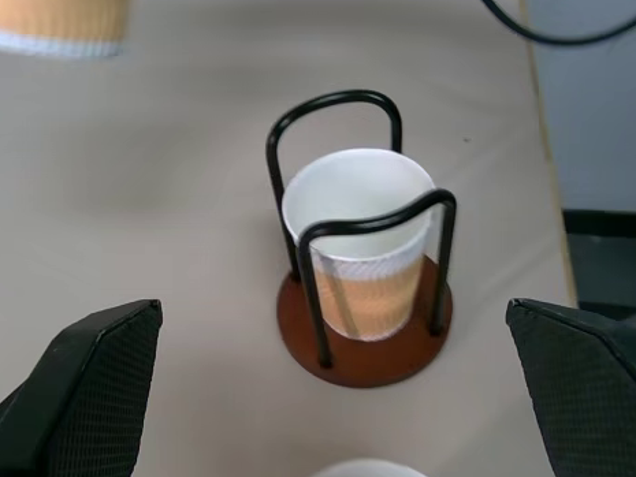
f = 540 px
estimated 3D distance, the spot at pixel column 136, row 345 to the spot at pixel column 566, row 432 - 0.07 meters
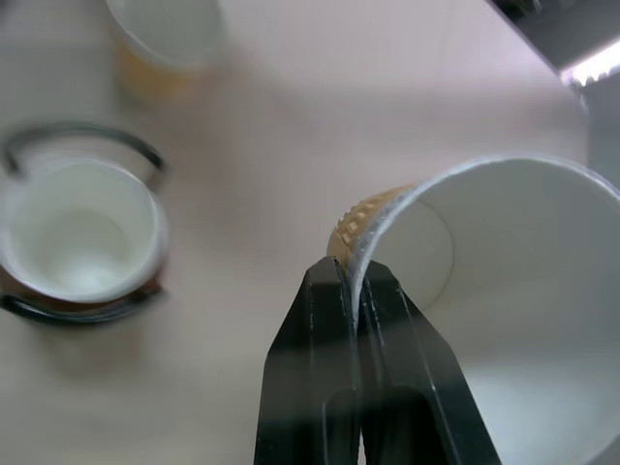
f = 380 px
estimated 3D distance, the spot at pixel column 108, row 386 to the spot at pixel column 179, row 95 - 0.24 meters
